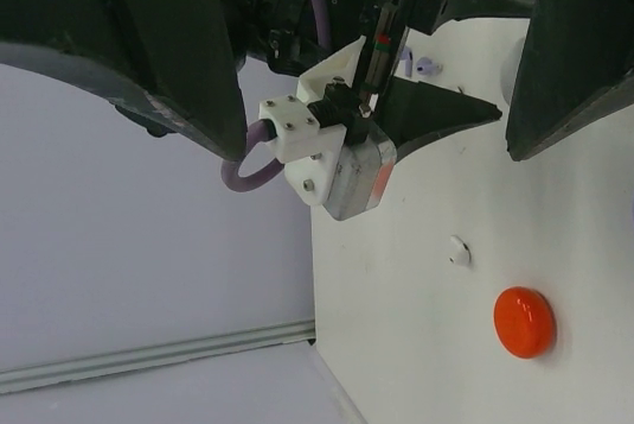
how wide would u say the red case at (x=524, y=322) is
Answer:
4.4 centimetres
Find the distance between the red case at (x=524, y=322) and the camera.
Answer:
30.8 centimetres
